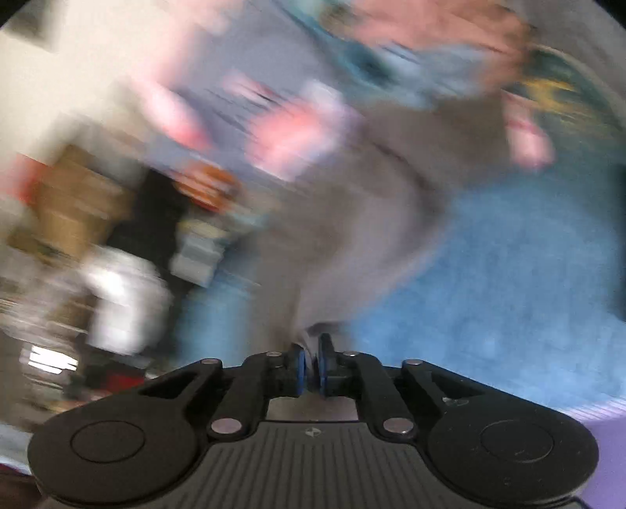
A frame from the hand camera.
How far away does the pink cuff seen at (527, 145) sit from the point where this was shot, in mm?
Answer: 229 mm
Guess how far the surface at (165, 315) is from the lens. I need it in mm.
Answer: 871 mm
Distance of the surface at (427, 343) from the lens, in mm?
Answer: 274 mm
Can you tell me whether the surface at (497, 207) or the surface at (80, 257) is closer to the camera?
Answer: the surface at (497, 207)
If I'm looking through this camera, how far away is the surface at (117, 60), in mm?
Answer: 738 mm
